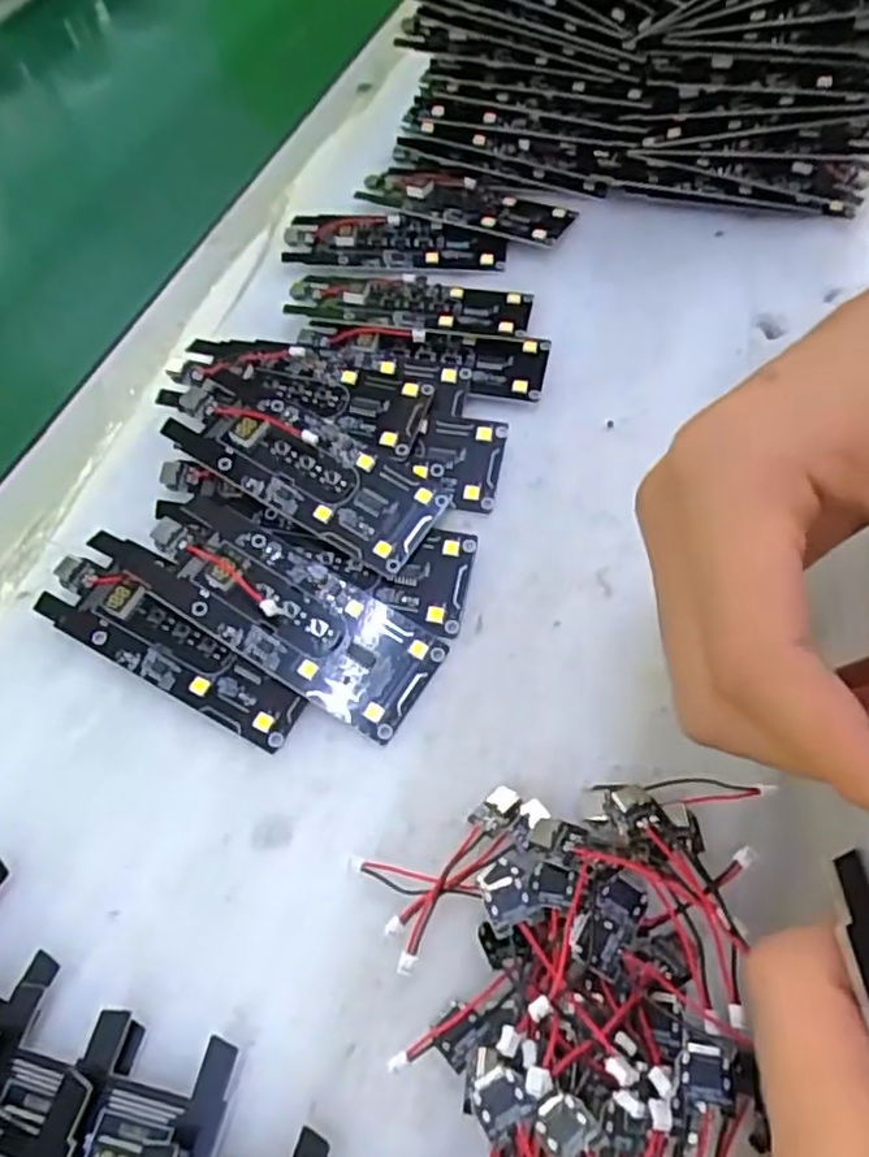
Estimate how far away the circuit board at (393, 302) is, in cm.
32.5
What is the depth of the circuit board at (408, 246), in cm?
35.2
